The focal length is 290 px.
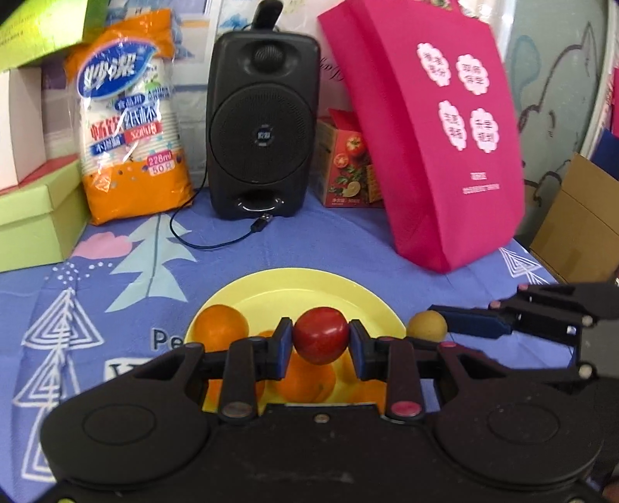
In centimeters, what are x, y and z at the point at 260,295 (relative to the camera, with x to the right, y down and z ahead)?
(-5.4, 3.7, 25.6)

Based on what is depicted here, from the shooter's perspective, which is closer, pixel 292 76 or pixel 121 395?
pixel 121 395

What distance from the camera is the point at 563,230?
759 mm

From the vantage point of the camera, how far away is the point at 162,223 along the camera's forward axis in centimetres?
31.3

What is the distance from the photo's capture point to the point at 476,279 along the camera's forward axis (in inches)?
13.19

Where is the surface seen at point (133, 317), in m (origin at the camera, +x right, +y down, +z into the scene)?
(-0.158, 0.053, 0.203)

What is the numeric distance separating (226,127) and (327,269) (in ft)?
0.614

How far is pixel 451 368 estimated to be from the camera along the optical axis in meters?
0.079

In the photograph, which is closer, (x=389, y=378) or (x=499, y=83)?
(x=389, y=378)

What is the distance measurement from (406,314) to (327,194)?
0.643ft

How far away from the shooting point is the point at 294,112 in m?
0.287

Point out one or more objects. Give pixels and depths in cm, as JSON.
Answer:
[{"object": "red fruit", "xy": [320, 335], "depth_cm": 13.2}, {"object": "yellow plate", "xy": [310, 286], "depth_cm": 27.2}, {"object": "blue patterned cloth", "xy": [97, 310], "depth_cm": 20.4}, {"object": "tomato carton", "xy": [348, 166], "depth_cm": 36.7}, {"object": "black speaker", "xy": [261, 123], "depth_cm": 28.2}, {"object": "pink bag", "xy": [437, 146], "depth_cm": 29.8}]

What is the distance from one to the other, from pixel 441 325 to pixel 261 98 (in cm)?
26.9

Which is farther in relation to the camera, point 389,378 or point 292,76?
point 292,76

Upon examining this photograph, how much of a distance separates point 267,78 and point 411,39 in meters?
0.207

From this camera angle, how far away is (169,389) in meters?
0.063

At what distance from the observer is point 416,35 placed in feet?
0.969

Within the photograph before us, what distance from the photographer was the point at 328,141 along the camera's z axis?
361mm
